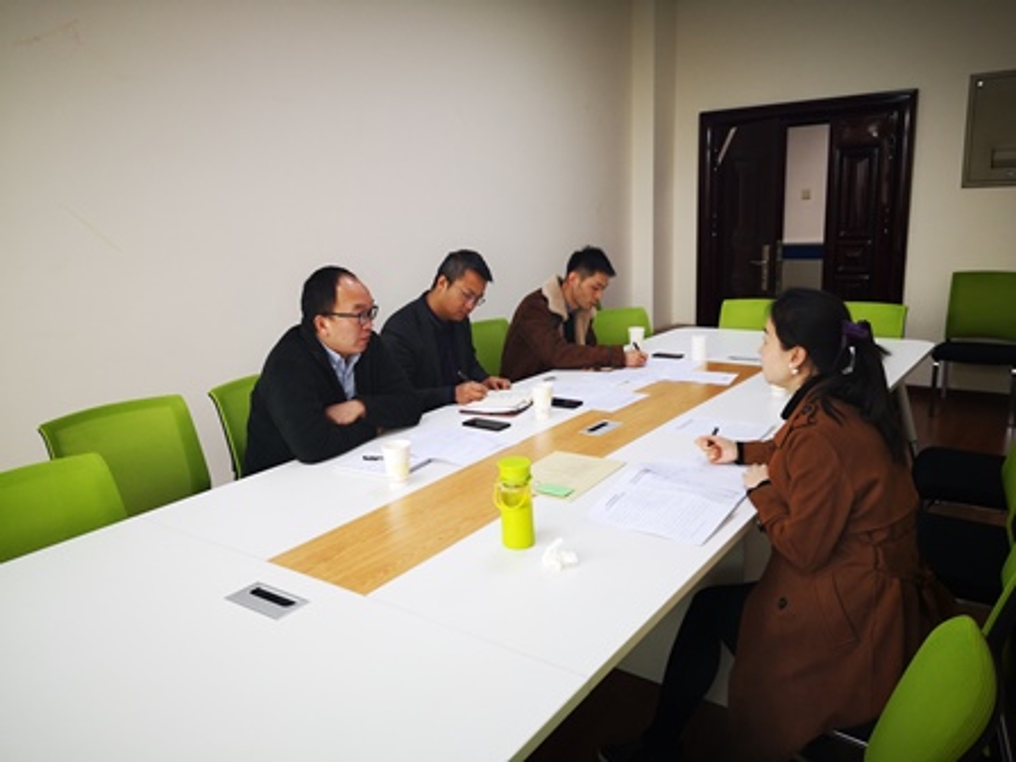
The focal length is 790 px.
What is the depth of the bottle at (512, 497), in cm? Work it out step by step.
Edge pixels: (512, 456), (517, 550)
Actual span across the line of sight ≈ 19.6 cm
Apparent span = sqrt((517 - 512)^2 + (550 - 456)^2) = 94 px
Distance = focal length * actual span / apparent span = 790 * 19.6 / 94 = 164.7 cm
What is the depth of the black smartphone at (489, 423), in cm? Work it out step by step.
Edge pixels: (463, 421), (509, 427)
Actual span across the line of sight ≈ 15.3 cm
Apparent span = sqrt((509 - 463)^2 + (427 - 421)^2) = 46 px
Distance = focal length * actual span / apparent span = 790 * 15.3 / 46 = 262.8 cm
